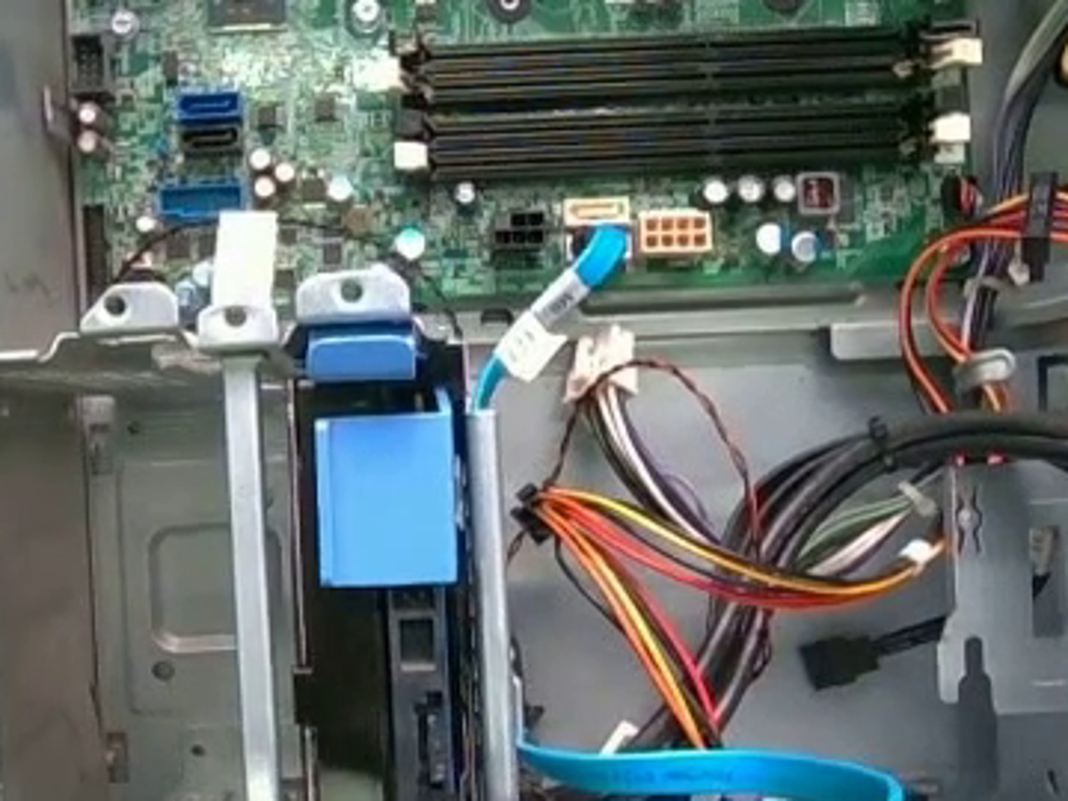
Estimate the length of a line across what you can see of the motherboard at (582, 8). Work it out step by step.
Actual span ~ 24.1 cm
Edges: (72, 8), (962, 8)
Span in pixels = 962 - 72 = 890 px
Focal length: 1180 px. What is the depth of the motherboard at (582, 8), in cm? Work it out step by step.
Distance = focal length * actual span / span in pixels = 1180 * 24.1 / 890 = 32.0 cm
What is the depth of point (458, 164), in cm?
31.0
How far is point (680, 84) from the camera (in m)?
0.31
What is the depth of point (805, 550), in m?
0.32
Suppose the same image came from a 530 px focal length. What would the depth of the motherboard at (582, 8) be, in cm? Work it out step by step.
Distance = focal length * actual span / span in pixels = 530 * 24.1 / 890 = 14.4 cm
